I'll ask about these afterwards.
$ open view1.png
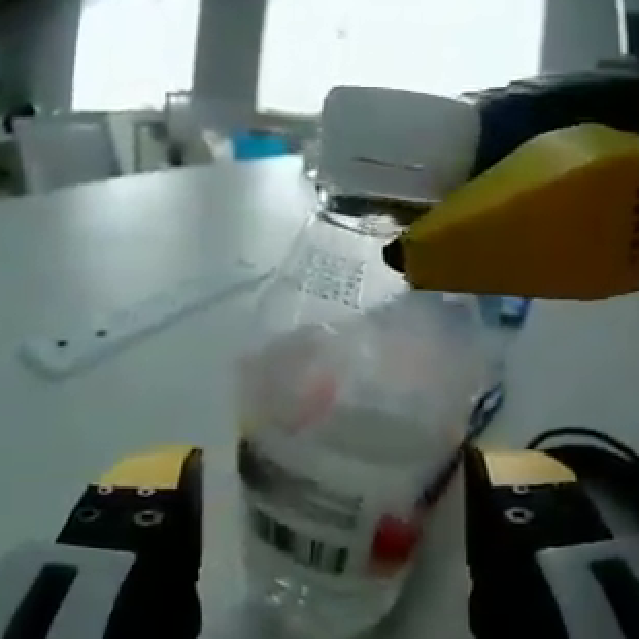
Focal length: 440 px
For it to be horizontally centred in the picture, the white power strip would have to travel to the right.
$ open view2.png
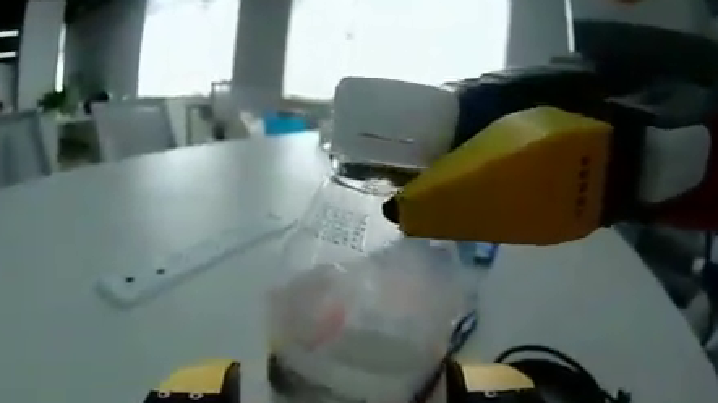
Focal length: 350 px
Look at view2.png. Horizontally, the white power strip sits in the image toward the left.
